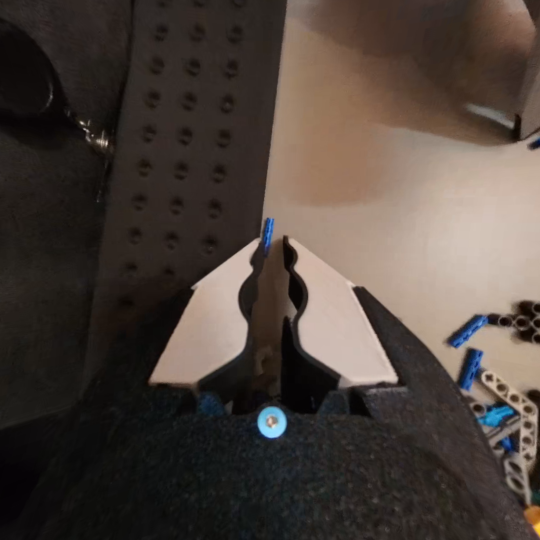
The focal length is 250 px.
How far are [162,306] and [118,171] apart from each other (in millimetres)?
90

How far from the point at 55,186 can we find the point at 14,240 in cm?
3.3

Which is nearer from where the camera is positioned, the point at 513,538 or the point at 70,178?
the point at 513,538

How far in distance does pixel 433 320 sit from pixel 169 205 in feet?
0.56

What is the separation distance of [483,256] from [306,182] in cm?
11.3

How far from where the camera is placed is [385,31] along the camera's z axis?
149 millimetres

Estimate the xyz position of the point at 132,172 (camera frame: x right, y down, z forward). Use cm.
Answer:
(-8.6, -6.1, 15.4)

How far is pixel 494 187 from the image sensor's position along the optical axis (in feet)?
0.45

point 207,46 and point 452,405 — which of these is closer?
point 452,405

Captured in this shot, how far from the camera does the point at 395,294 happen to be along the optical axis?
14.7 centimetres

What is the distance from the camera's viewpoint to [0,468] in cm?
18.0

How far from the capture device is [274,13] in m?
0.15

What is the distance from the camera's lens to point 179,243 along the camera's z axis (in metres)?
0.15

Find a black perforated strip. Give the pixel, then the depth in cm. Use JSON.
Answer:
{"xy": [188, 130], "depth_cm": 14.9}

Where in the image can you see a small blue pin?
(268, 233)

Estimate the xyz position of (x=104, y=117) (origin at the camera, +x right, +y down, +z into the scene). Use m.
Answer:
(-0.101, -0.094, 0.151)

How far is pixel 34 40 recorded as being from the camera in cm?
11.2

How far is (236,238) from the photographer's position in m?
0.15
